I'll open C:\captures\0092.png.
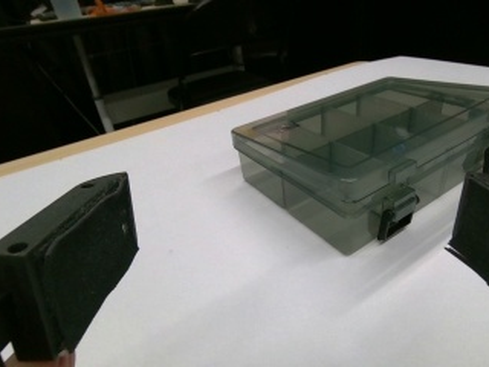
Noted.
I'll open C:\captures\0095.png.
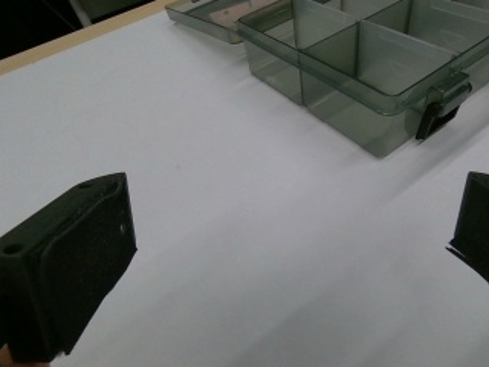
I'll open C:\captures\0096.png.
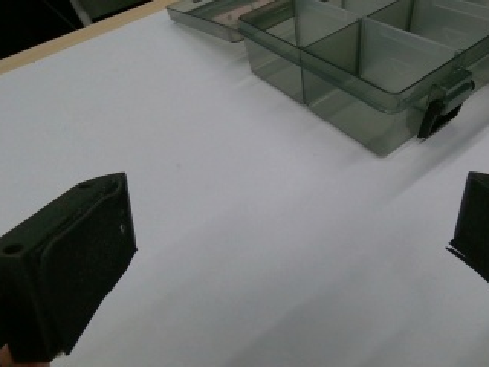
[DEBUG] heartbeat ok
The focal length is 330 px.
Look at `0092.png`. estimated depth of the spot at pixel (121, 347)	17cm
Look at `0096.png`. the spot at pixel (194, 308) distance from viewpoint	14cm
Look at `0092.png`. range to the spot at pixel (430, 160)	20cm
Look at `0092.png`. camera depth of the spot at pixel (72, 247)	7cm
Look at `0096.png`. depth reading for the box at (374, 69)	20cm
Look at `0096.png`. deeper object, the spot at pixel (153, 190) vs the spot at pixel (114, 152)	the spot at pixel (114, 152)
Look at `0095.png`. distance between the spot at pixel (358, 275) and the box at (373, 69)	13cm
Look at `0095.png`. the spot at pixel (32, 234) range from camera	6cm
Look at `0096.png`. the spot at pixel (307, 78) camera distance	19cm
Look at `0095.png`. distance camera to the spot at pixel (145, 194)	19cm
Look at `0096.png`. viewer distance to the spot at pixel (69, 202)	8cm
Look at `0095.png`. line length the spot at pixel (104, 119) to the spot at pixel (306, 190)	16cm
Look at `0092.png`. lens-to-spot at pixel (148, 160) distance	35cm
